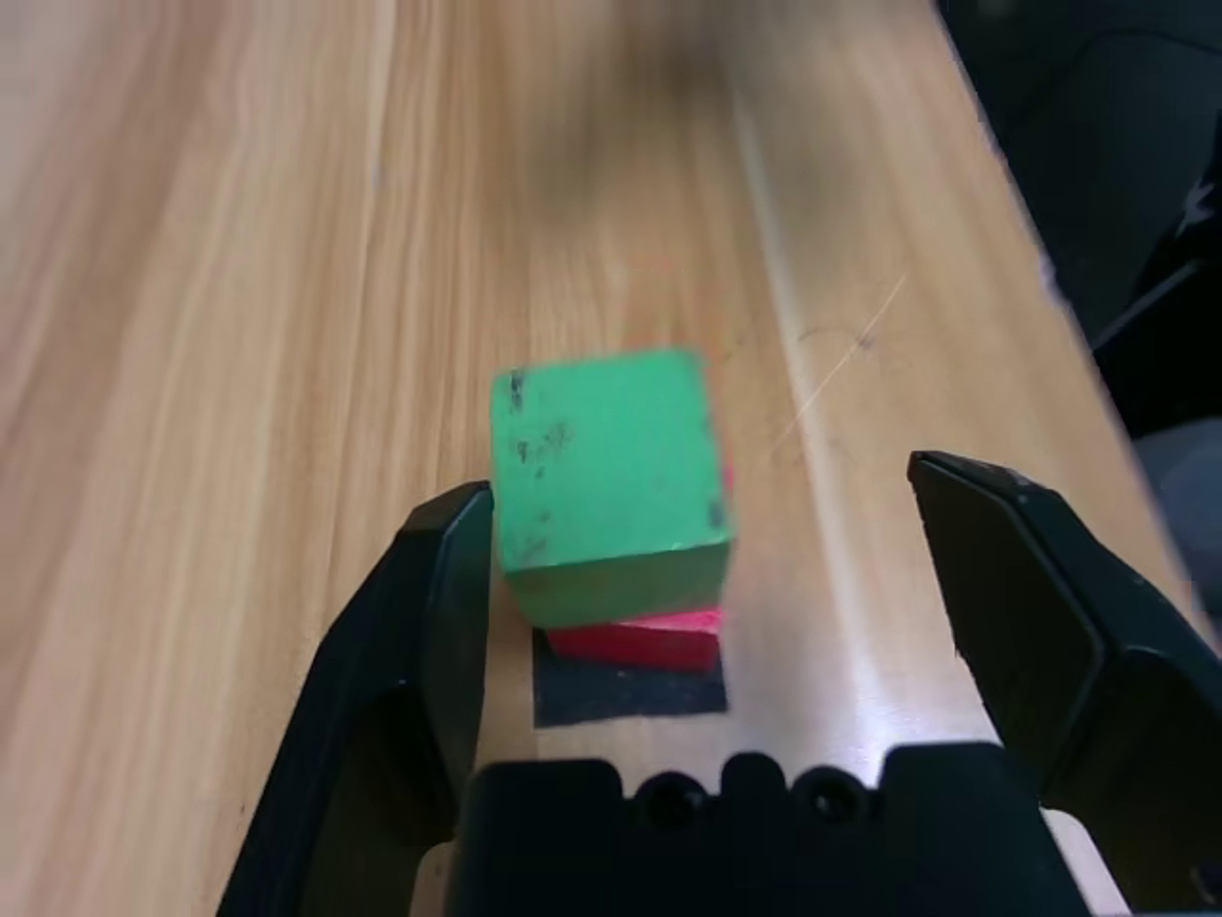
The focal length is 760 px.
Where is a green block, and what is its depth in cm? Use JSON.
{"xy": [613, 507], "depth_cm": 13.5}
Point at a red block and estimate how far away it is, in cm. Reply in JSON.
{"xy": [663, 640], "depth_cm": 17.3}
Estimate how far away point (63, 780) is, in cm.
18.7
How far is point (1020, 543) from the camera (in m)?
0.09
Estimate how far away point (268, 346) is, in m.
0.25
